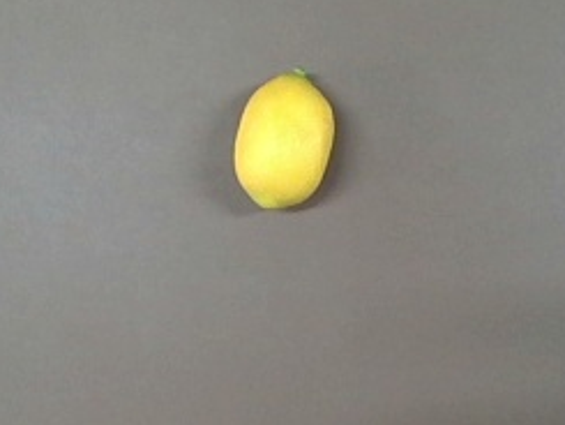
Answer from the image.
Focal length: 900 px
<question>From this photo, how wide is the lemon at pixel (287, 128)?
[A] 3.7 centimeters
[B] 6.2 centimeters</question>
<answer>B</answer>
